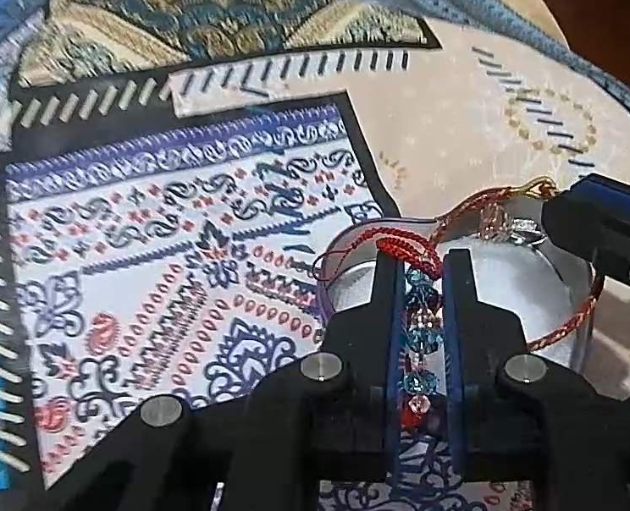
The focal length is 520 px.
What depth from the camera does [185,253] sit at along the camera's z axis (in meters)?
0.21

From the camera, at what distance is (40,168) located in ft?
0.69

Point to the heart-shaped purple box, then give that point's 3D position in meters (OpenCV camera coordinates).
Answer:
[516, 293], at (0.075, 0.016, 0.187)

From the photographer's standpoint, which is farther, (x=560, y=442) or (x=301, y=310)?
(x=301, y=310)

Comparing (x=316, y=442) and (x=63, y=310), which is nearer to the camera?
(x=316, y=442)

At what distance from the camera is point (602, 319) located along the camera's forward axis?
7.59 inches

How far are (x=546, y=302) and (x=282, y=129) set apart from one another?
5.48 inches

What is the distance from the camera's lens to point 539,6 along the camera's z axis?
1.492 feet

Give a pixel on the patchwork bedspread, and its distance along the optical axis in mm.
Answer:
(190, 200), 221 mm

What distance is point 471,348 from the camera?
88mm

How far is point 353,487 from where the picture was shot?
0.550 ft

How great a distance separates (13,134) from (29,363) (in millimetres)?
102

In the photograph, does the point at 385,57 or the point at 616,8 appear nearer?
the point at 385,57

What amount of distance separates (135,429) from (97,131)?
0.18 m

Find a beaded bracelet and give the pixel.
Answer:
(418, 327)

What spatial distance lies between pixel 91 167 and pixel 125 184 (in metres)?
0.02

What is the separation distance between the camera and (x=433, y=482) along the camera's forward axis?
6.59 inches

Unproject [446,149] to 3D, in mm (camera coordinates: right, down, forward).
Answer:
(64, -52, 245)

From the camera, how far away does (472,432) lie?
0.07 metres

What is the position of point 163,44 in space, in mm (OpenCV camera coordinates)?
(-81, -102, 243)
